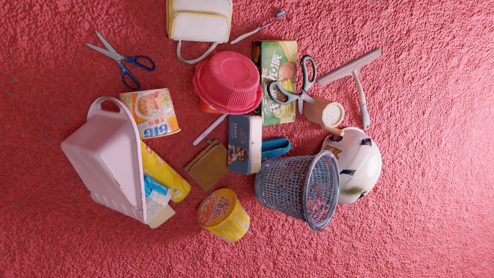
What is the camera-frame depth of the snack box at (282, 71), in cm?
102.0
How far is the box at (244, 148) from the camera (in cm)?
101.1
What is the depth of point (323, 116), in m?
1.05
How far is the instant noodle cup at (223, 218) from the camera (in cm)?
105.2
